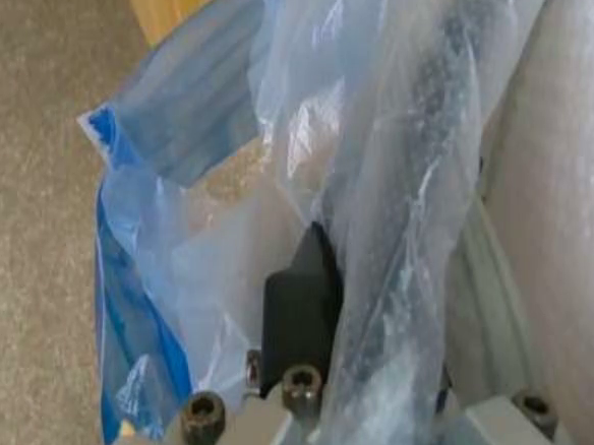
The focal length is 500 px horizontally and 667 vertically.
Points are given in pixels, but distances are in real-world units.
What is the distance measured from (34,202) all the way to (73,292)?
80 mm

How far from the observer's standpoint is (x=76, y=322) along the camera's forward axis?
0.419 m

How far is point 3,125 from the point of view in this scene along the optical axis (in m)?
0.474

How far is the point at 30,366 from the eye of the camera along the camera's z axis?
406 millimetres

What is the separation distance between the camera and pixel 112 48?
1.660 feet

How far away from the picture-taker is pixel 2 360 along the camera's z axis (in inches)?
15.98

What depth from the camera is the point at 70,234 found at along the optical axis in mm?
443

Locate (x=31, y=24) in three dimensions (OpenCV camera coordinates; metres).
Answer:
(-0.274, -0.152, 0.510)

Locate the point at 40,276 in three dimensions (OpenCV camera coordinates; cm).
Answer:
(-22.8, 3.6, 43.0)

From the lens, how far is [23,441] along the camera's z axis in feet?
1.269

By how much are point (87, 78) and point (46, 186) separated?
0.094 m

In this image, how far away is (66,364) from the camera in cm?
40.8

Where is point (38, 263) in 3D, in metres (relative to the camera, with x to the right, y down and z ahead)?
(-0.231, 0.028, 0.434)

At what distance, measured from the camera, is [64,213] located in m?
0.449
